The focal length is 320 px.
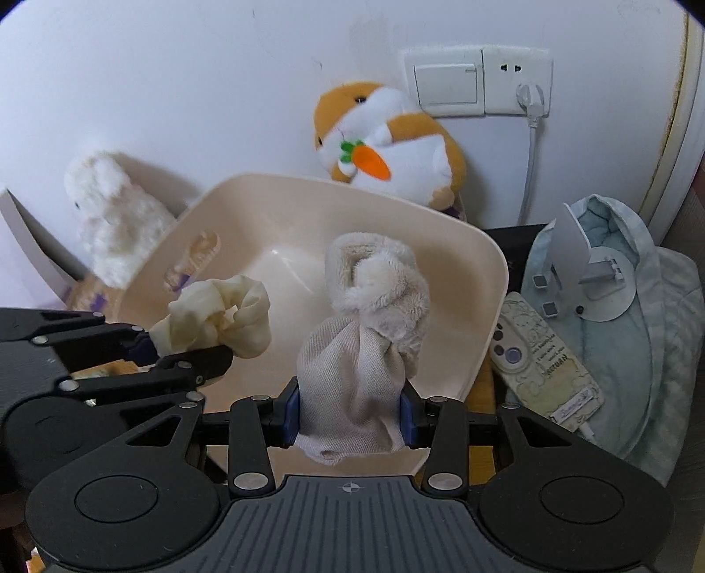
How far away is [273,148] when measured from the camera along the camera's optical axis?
1.293 ft

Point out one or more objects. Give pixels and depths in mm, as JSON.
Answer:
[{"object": "orange-and-white plush", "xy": [388, 146], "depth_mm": 275}]

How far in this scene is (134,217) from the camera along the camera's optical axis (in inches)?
15.67

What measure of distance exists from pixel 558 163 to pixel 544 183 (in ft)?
0.13

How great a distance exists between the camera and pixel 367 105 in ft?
0.88

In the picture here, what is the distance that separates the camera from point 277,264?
35.2 cm

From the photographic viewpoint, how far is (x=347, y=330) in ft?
0.40

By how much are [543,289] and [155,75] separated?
1.713 ft

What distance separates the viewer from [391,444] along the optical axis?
0.12 metres

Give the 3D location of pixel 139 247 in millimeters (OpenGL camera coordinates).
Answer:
(-311, 96, -413)

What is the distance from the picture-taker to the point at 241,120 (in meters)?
0.35

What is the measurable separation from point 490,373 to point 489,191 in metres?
0.29

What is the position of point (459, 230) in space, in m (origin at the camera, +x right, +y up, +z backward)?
(0.069, 0.052, -0.196)

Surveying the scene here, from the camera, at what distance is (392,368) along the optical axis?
0.12m

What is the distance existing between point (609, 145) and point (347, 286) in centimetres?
46.8

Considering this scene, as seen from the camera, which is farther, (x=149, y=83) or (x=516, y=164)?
(x=516, y=164)

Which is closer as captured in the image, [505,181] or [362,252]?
[362,252]

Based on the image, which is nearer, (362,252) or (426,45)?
(362,252)
